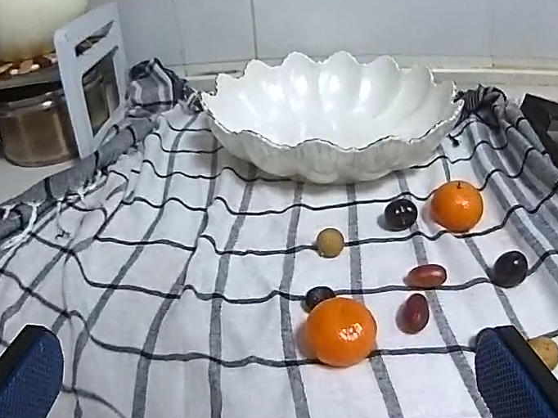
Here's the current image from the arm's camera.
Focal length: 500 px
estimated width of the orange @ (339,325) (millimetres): 44
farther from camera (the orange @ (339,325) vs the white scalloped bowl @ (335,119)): white scalloped bowl
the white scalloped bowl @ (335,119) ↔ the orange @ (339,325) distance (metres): 0.367
